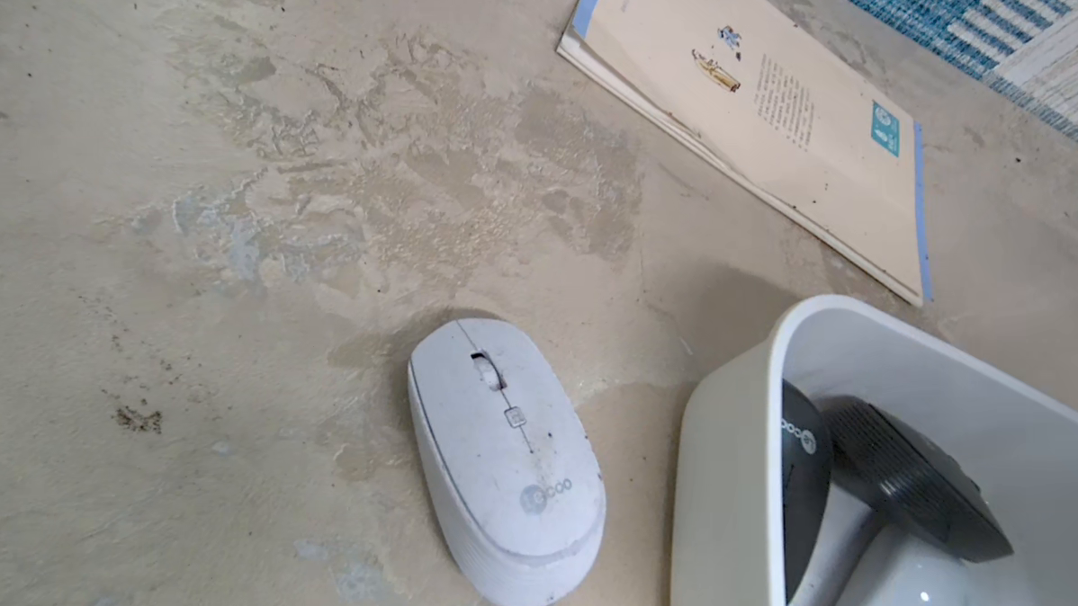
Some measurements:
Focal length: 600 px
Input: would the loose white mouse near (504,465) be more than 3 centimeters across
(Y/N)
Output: Y
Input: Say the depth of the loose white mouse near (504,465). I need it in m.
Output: 0.198 meters
